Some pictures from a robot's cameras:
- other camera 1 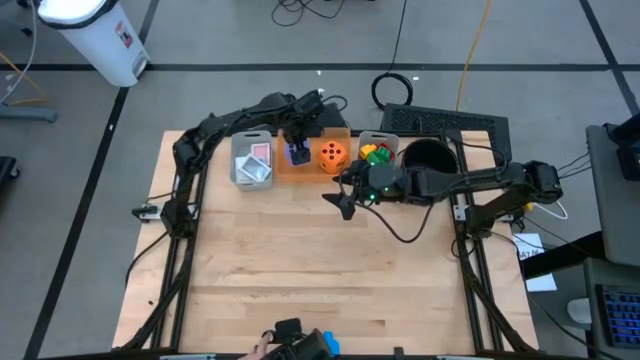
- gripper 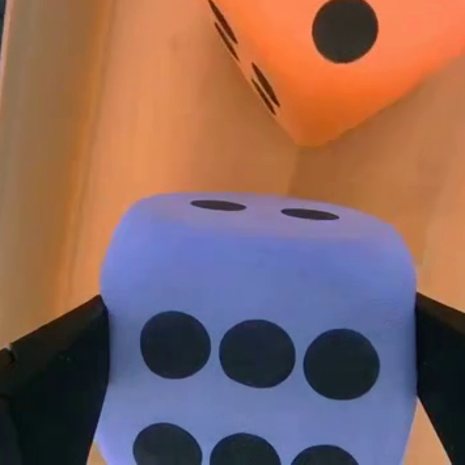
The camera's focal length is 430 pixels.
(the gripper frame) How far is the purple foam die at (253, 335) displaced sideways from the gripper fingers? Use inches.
0.1 inches to the left
